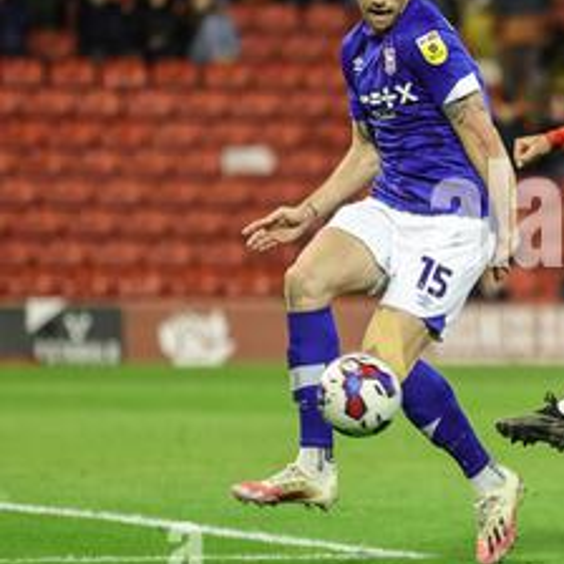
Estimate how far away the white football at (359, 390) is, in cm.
864.1
